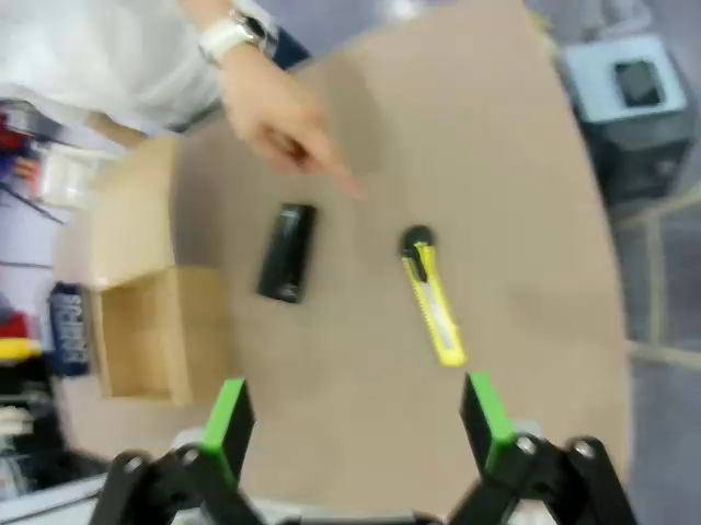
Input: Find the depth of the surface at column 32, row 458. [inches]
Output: That's 83.9 inches.
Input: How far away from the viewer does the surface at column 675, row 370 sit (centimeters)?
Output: It's about 87.0 centimeters away.
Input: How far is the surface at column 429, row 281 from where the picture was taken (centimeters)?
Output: It's roughly 39.6 centimeters from the lens.
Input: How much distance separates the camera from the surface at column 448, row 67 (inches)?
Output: Maybe 15.7 inches.
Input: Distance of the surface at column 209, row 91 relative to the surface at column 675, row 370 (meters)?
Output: 1.396 meters
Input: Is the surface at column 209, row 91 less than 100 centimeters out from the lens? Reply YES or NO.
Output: YES.
